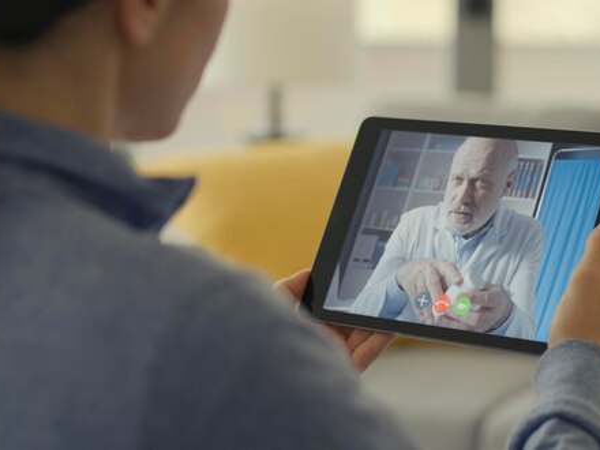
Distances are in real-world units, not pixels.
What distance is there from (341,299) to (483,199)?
0.55 ft

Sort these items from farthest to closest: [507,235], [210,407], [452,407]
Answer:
1. [452,407]
2. [507,235]
3. [210,407]

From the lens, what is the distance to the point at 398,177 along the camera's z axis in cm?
142

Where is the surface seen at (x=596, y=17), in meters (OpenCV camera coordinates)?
(0.86, -0.60, 4.13)

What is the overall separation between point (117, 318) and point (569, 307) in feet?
1.56

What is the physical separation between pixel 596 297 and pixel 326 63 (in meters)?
2.77

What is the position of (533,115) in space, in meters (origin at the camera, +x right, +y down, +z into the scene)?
(0.48, -0.23, 2.94)

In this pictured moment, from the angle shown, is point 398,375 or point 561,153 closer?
point 561,153

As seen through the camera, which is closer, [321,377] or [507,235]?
[321,377]

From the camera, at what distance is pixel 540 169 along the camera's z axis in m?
1.40

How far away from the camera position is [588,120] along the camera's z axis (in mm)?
2871

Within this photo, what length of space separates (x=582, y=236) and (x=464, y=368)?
4.70 ft

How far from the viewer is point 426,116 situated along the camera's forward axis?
303 cm

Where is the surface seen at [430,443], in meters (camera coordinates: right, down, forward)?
(0.23, 0.38, 2.47)

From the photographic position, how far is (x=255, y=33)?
375cm

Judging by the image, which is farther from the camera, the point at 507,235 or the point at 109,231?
the point at 507,235

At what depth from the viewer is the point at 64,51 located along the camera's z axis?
2.50 ft

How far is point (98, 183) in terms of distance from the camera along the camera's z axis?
2.49ft

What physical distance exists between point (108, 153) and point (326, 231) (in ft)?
2.11

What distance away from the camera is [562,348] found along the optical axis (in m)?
1.02

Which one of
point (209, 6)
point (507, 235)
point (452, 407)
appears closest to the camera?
point (209, 6)

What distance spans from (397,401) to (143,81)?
1758 mm

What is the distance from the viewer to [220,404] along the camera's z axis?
2.24ft
